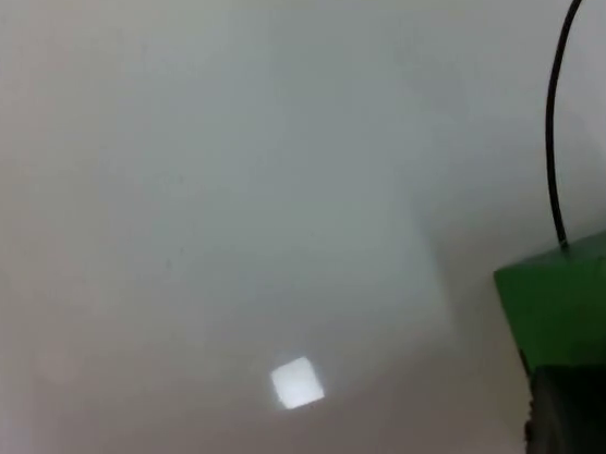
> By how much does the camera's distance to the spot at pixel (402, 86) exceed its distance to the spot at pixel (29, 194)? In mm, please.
27 millimeters
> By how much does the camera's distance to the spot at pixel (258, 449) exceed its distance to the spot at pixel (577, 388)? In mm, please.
20 millimeters
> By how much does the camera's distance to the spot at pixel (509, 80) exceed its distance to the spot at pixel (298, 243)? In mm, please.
22 millimeters
